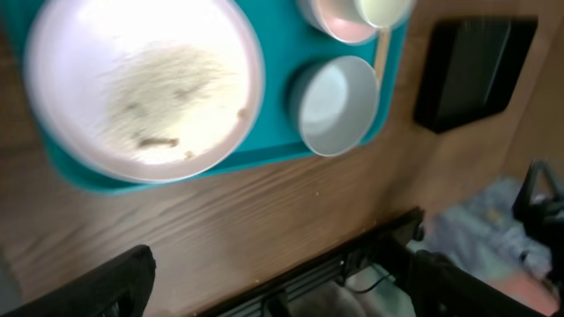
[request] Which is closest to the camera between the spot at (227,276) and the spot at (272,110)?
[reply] The spot at (272,110) is nearer.
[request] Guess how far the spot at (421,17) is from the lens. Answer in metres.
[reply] Estimated at 0.423 meters.
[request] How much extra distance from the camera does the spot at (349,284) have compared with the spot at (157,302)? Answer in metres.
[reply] Depth difference is 0.218 meters.
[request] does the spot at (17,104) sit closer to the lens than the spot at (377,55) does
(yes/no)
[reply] Yes.
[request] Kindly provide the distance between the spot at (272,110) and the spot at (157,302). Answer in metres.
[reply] I'd say 0.285 meters.
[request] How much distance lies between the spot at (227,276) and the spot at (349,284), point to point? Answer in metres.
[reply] Around 0.287 meters, point to point.
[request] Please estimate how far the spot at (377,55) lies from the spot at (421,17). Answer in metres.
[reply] roughly 0.107 meters
